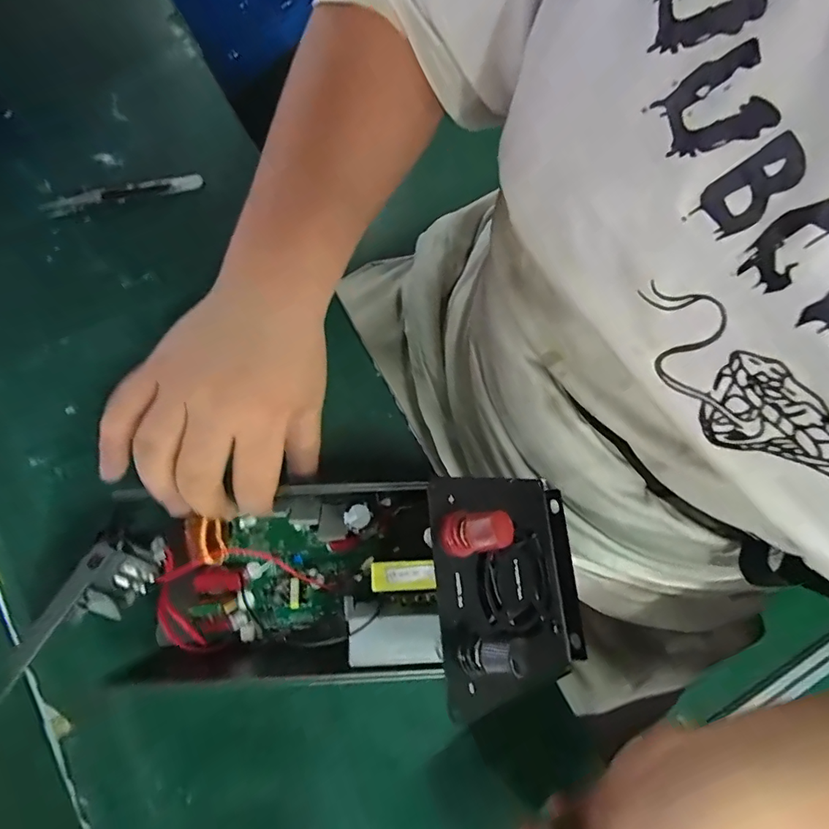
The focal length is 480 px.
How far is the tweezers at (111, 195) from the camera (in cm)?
35.9
